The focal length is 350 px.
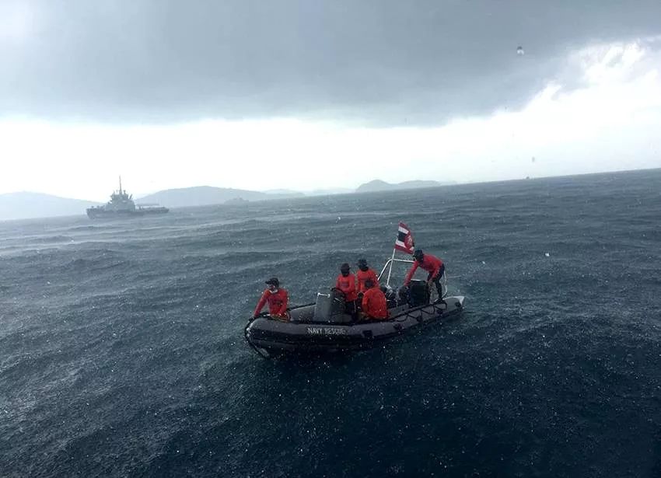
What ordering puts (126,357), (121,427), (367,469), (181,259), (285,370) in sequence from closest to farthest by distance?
(367,469) < (121,427) < (285,370) < (126,357) < (181,259)

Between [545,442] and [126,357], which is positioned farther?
[126,357]

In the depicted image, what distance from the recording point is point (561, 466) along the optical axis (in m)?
7.14

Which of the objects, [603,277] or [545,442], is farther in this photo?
[603,277]

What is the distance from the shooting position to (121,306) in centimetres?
1912

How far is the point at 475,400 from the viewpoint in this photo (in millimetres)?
9281

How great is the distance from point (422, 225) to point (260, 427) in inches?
1461

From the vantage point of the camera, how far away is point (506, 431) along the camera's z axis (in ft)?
26.7

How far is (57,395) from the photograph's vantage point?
35.9ft

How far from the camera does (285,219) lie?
69812mm

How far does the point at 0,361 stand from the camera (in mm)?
13477

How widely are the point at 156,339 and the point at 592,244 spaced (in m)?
28.0

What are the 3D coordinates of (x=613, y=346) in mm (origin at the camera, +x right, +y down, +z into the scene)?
(9003, 3418, 11297)

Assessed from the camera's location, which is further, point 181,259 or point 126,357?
point 181,259

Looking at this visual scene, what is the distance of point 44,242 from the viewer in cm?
5653

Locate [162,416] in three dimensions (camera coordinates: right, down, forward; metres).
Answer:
(-4.54, 4.80, 9.57)

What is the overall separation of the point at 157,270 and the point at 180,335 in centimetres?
1514

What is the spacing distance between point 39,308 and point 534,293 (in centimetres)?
2622

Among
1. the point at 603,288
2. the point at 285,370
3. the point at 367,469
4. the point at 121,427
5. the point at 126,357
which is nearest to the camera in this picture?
the point at 367,469

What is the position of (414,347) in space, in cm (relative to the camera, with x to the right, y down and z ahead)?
(289, 370, 1213)

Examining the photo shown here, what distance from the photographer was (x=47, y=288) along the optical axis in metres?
25.0

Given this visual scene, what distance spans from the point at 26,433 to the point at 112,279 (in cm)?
1885

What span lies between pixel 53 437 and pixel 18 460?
800mm
